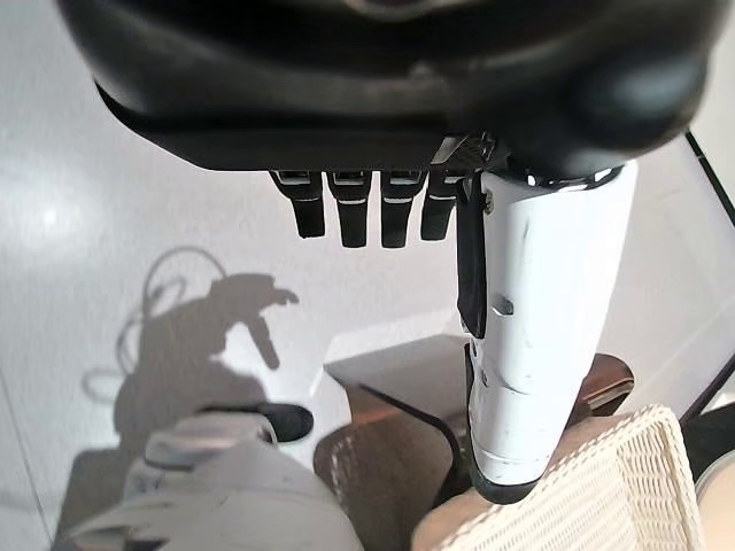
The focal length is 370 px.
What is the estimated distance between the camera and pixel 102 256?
0.536 metres

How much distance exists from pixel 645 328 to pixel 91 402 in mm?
1295

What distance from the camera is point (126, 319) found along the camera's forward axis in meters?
0.532

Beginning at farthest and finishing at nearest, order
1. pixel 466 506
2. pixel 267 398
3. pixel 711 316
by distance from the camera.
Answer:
pixel 711 316, pixel 267 398, pixel 466 506

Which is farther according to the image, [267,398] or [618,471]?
[267,398]

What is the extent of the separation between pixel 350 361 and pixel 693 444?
545mm

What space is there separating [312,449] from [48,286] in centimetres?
44.8

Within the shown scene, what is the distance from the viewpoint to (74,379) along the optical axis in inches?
19.34

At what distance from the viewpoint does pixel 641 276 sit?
1.123 metres

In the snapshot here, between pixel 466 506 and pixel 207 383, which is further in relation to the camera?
pixel 207 383

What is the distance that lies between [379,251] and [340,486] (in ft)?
1.368

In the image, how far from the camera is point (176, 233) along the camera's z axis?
1.924ft

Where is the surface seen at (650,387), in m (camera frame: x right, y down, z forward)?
(0.758, 0.323, 1.033)

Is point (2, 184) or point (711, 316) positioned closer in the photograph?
point (2, 184)

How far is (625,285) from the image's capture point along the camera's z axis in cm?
107.7

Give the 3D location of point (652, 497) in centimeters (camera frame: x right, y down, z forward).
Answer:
(31.0, 25.5, 41.8)

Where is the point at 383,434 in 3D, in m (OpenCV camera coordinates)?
(0.009, 0.291, 0.663)

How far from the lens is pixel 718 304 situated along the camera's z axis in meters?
1.294

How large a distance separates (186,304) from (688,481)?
2.196ft

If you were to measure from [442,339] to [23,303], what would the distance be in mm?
663

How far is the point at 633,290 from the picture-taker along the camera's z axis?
1089 millimetres

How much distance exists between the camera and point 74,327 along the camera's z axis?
0.503 meters

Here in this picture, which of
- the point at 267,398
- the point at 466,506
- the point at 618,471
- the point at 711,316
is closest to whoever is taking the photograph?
the point at 466,506
